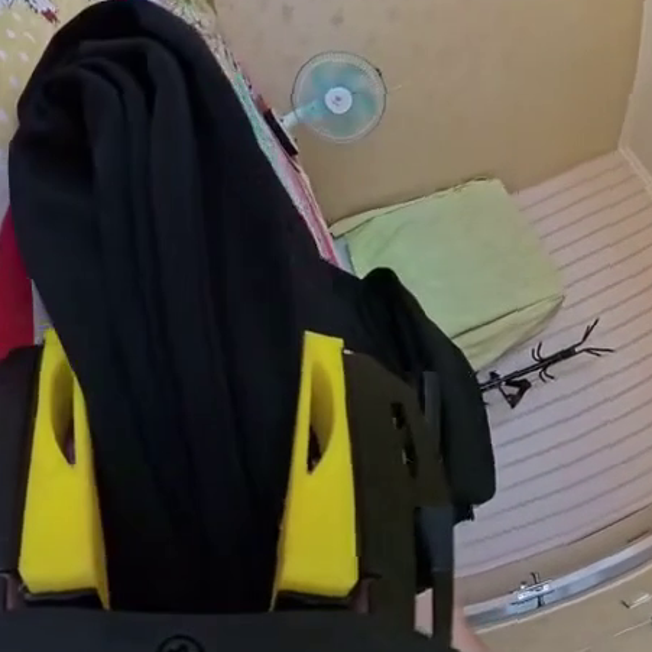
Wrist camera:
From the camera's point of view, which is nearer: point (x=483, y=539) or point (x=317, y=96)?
point (x=317, y=96)
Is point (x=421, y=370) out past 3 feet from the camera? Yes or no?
no
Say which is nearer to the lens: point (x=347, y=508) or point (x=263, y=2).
point (x=347, y=508)
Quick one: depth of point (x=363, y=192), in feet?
7.6 feet
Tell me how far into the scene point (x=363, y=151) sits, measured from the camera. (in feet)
6.7 feet
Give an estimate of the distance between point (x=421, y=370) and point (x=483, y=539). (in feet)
7.2 feet
